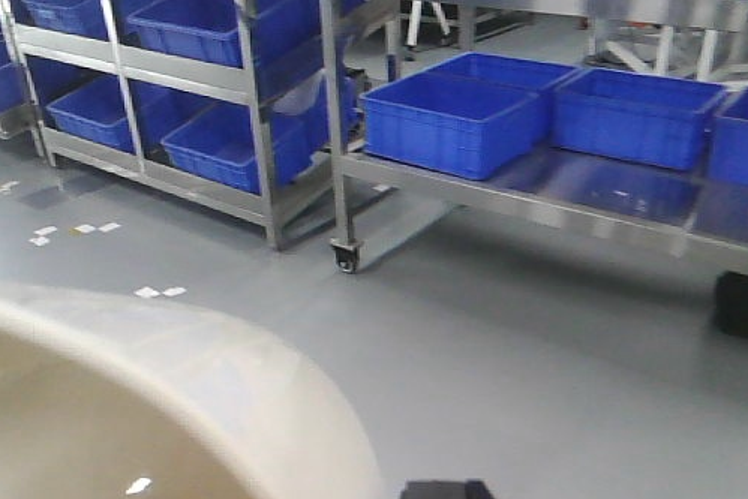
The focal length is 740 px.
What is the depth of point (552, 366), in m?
1.820
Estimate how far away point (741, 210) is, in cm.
169.6
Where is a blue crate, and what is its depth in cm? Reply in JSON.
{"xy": [618, 114], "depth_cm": 195.7}
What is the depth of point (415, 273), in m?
2.238
